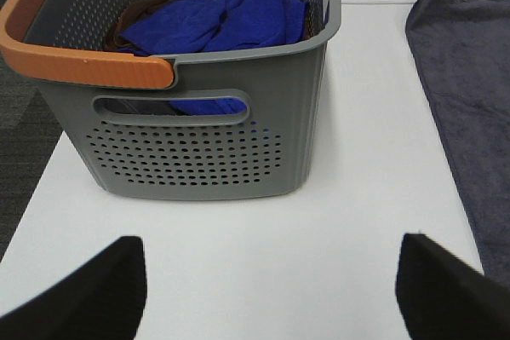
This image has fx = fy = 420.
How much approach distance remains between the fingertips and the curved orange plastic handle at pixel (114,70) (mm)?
about 185mm
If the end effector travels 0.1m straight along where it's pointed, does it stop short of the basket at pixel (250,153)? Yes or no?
yes
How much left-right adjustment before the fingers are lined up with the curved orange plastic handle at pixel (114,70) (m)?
0.102m to the left
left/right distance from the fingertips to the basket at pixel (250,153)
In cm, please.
1.4cm to the left
